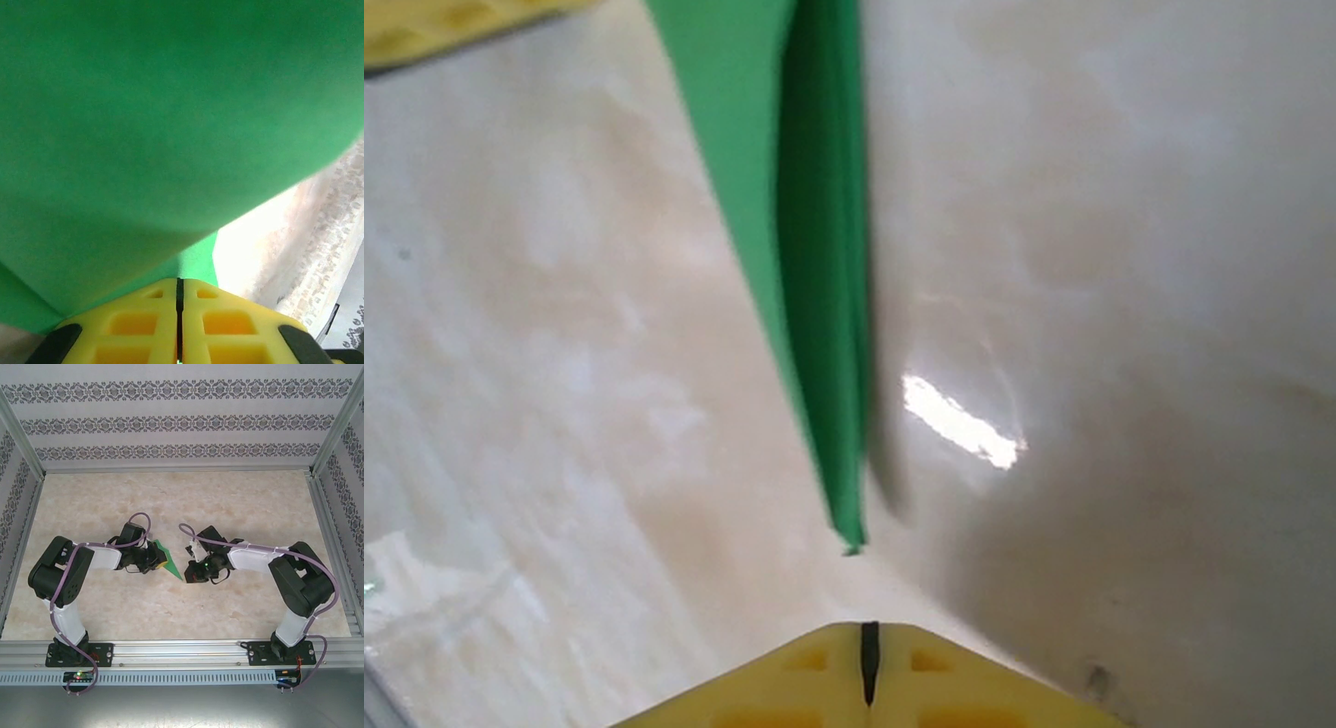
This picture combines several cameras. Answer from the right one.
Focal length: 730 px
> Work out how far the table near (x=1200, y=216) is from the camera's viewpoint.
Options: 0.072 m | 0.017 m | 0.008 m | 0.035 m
0.072 m
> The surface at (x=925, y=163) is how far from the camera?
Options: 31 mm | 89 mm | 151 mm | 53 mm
89 mm
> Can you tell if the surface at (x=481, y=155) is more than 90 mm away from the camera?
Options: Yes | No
Yes
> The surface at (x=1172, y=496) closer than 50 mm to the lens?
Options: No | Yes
No
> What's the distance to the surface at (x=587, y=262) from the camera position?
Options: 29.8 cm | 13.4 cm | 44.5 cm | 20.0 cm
13.4 cm
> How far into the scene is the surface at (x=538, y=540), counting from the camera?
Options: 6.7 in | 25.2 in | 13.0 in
6.7 in
